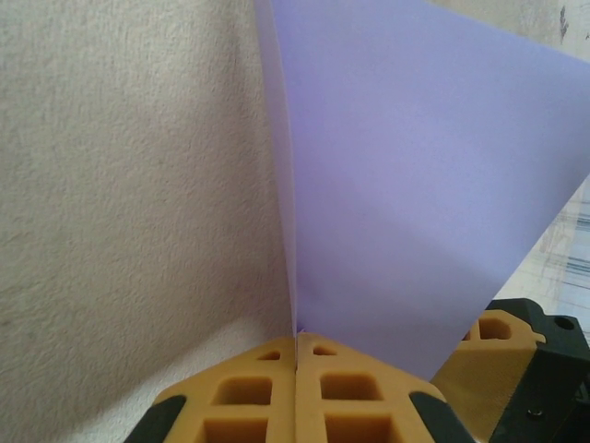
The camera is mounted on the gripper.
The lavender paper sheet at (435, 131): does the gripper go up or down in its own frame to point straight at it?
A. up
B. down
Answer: A. up
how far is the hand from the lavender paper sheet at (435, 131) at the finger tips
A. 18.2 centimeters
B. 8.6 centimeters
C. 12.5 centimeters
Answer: B. 8.6 centimeters
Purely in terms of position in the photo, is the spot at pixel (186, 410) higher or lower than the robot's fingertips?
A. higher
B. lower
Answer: B. lower
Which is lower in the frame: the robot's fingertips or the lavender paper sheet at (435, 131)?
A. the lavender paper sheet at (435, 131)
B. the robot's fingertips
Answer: B. the robot's fingertips
